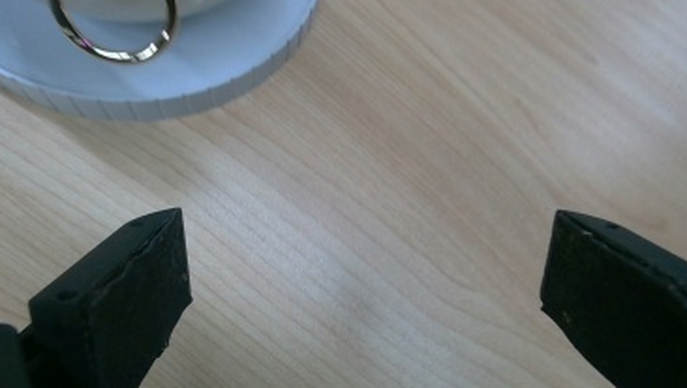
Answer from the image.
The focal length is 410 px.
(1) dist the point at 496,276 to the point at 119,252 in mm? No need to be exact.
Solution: 154 millimeters
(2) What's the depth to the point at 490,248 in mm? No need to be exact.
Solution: 183 millimeters
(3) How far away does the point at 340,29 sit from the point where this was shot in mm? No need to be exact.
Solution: 198 millimeters
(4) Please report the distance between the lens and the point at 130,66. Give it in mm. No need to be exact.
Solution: 154 millimeters
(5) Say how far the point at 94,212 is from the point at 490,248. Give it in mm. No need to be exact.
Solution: 163 millimeters
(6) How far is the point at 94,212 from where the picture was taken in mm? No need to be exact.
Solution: 149 millimeters
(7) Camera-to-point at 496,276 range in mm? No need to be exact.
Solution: 180 millimeters
